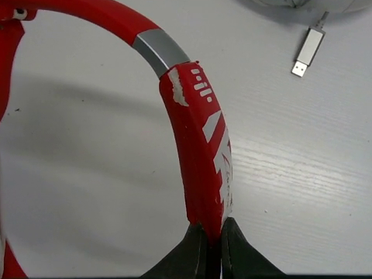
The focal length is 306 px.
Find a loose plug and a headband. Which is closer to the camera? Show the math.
Loose plug: at (307, 52), depth ≈ 30.1 cm
Headband: at (199, 136), depth ≈ 10.6 cm
Depths: 10.6 < 30.1
Closer: headband
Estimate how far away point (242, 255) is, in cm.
9.4
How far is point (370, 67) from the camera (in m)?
0.31
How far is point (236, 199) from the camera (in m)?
0.31
